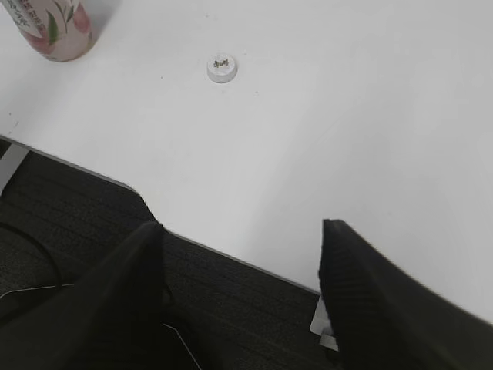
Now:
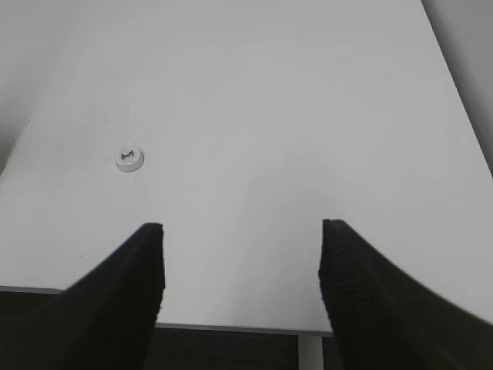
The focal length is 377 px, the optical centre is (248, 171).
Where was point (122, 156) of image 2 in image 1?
[216, 64]
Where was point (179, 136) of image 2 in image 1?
[279, 56]
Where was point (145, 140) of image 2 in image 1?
[242, 51]
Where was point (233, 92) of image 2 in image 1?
[354, 18]
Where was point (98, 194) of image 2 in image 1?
[182, 99]
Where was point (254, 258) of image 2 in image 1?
[322, 217]
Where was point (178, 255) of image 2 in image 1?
[245, 188]
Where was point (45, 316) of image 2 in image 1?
on the gripper
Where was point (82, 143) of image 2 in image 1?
[177, 37]
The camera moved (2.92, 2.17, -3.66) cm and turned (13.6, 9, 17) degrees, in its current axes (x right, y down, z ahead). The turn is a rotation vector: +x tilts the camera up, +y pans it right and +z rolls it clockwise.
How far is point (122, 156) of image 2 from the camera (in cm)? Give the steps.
In image 1: (216, 64)
Lens distortion: small
With the camera's turn undone = (216, 64) rotated by (-13.6, -9, -17) degrees = (141, 176)
Shift in y = 176 - 156 = 20 px
Pixels from centre = 176 - 171 = 5 px
Depth = (focal length * move down - pixels from centre * move ahead) / shift = (377 * 2.17 - 5 * (-3.66)) / 20 = (818.09 - (-18.3)) / 20 = 836.39 / 20 = 41.8 cm
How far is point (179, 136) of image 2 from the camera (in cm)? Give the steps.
In image 1: (279, 56)
Lens distortion: small
With the camera's turn undone = (279, 56) rotated by (-13.6, -9, -17) degrees = (199, 152)
Shift in x = 199 - 179 = 20 px
Pixels from centre = 199 - 248 = -49 px
Depth = (focal length * move right - pixels from centre * move ahead) / shift = (377 * 2.92 - (-49) * (-3.66)) / 20 = (1100.84 - 179.34) / 20 = 921.5 / 20 = 46.1 cm
